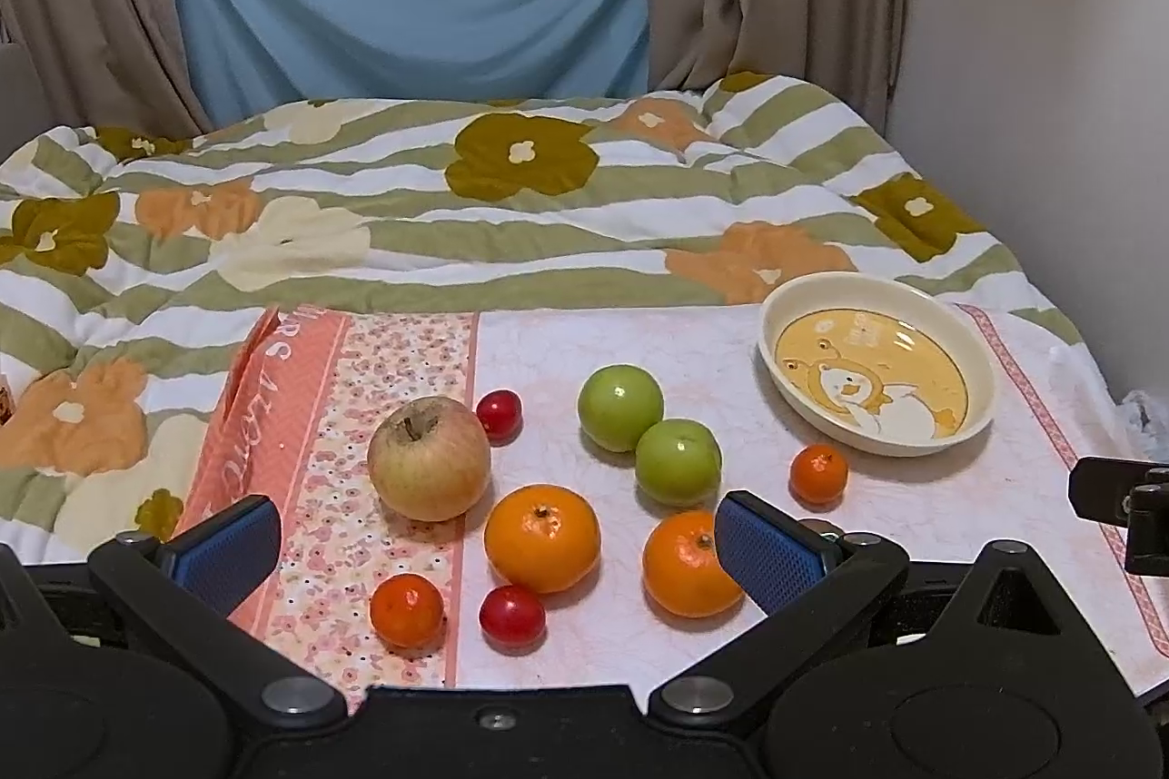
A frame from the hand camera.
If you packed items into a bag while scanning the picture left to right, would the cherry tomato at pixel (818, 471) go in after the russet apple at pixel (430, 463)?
yes
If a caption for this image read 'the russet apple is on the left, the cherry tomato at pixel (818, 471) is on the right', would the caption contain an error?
no
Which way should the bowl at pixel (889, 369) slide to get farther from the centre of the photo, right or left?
right
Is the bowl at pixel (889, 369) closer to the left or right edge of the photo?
right
